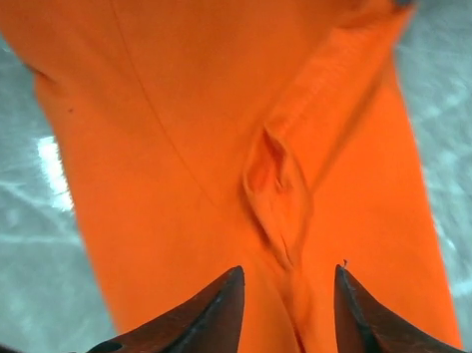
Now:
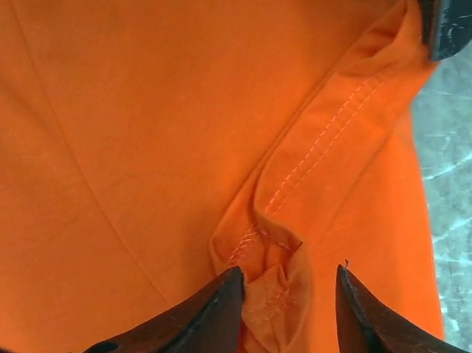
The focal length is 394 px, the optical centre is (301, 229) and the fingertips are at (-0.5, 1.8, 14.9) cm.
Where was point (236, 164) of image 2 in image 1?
[261, 104]
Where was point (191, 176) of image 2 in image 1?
[228, 116]
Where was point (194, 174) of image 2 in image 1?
[230, 114]
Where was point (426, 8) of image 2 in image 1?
out of view
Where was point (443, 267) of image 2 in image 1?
[437, 194]
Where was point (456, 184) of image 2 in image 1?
[443, 125]
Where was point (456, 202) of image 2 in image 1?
[444, 140]
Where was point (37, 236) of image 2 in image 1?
[129, 163]
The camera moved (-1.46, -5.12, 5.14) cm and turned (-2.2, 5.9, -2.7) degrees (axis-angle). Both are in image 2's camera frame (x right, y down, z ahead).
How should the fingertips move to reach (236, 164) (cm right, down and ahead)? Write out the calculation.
Match in image 1: (261, 104)
Lens distortion: small
Corrected for the turn = (261, 104) rotated by (2.2, -5.9, 2.7) degrees = (225, 82)
Parallax in y = 82 - 164 = -82 px
Pixels from centre = 82 - 229 = -147 px
Depth = (focal length * move down - pixels from centre * move ahead) / parallax = (394 * (-5.12) - (-147) * 5.14) / (-82) = (-2017.28 - (-755.58)) / (-82) = -1261.7 / (-82) = 15.4 cm
Right of the camera = (x - centre x) * depth / focal length = (236 - 301) * 15.4 / 394 = -2.5 cm
Down from the camera = (y - centre y) * depth / focal length = (164 - 229) * 15.4 / 394 = -2.5 cm
Offset = (right, down, depth) - fingertips = (-2.5, -2.5, 15.4) - (-0.5, 1.8, 14.9) = (-2.0, -4.3, 0.5) cm
Between the fingers? no
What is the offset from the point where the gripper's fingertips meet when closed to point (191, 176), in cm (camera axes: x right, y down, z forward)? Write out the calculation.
Match in image 1: (228, 116)
Lens distortion: small
Corrected for the turn = (228, 116) rotated by (2.2, -5.9, 2.7) degrees = (190, 92)
Parallax in y = 92 - 176 = -84 px
Pixels from centre = 92 - 229 = -137 px
Depth = (focal length * move down - pixels from centre * move ahead) / parallax = (394 * (-5.12) - (-137) * 5.14) / (-84) = (-2017.28 - (-704.18)) / (-84) = -1313.1 / (-84) = 15.6 cm
Right of the camera = (x - centre x) * depth / focal length = (191 - 301) * 15.6 / 394 = -4.4 cm
Down from the camera = (y - centre y) * depth / focal length = (176 - 229) * 15.6 / 394 = -2.1 cm
Offset = (right, down, depth) - fingertips = (-4.4, -2.1, 15.6) - (-0.5, 1.8, 14.9) = (-3.9, -3.9, 0.7) cm
Between the fingers? no
